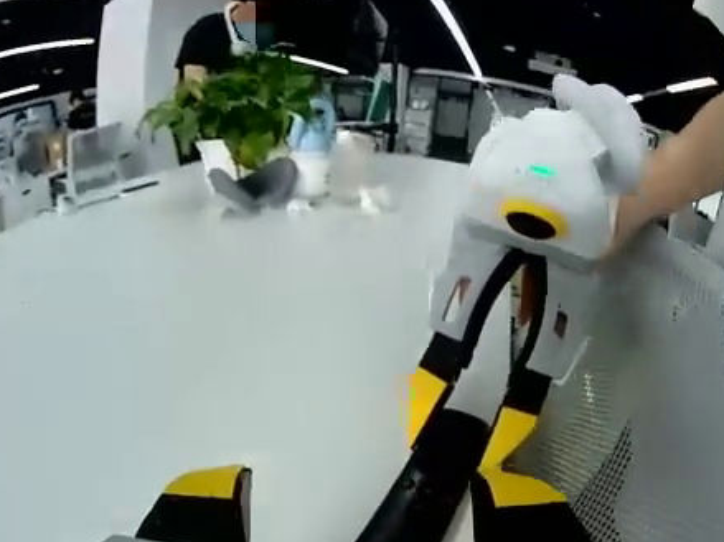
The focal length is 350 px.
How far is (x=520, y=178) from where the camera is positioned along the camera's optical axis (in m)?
0.120

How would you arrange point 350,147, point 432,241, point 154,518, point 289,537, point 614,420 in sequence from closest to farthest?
1. point 154,518
2. point 289,537
3. point 614,420
4. point 432,241
5. point 350,147

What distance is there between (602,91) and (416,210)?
57.6 cm

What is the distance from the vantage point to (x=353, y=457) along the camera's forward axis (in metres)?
0.190

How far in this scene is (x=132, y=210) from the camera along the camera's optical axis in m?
0.637

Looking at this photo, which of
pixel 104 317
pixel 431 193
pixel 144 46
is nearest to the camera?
pixel 104 317

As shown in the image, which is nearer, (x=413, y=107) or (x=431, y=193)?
(x=431, y=193)

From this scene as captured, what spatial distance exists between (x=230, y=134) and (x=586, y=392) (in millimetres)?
677

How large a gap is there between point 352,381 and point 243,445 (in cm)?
9.5

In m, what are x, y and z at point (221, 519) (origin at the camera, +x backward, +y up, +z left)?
(-0.065, -0.060, 0.035)

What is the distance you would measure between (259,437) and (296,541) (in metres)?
0.075

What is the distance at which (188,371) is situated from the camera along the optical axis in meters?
0.242

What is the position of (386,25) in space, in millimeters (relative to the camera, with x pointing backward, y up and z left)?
(-1594, 1379, -128)

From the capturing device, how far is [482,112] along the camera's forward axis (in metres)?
4.932

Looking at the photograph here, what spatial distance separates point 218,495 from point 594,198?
0.161 m

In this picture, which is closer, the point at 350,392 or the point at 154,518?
the point at 154,518

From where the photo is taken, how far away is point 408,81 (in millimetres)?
5190

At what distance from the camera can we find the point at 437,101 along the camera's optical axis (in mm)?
5139

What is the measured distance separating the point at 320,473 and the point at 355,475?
0.020m

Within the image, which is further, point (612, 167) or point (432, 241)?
point (432, 241)

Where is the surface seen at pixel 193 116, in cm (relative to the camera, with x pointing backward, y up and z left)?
(-56.5, 30.2, 31.9)

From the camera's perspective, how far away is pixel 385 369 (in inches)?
10.40

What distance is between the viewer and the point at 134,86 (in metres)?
2.137
